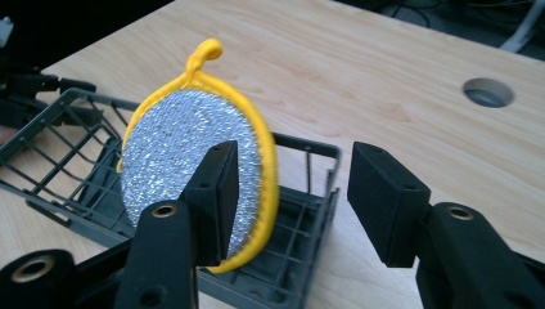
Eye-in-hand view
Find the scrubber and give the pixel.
(x=175, y=153)
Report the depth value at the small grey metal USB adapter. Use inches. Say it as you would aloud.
No small grey metal USB adapter in this image
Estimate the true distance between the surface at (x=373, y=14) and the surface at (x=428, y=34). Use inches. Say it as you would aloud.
Four inches
